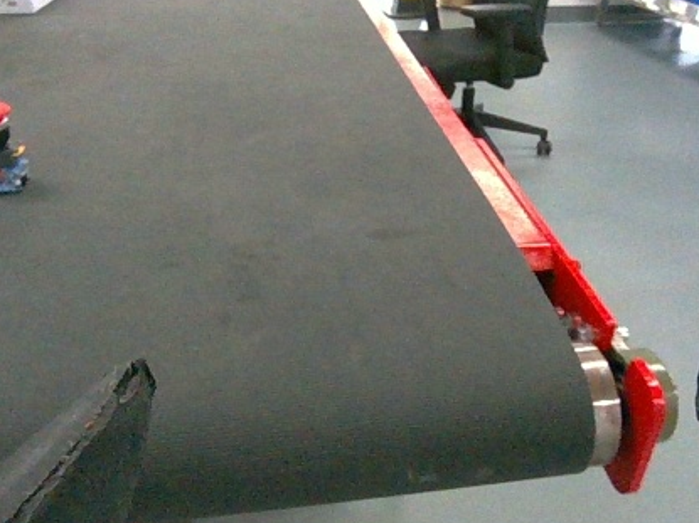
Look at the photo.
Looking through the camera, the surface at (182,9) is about 1257 millimetres away.
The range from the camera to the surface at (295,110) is 821 millimetres.
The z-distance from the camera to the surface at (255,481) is 393 millimetres.
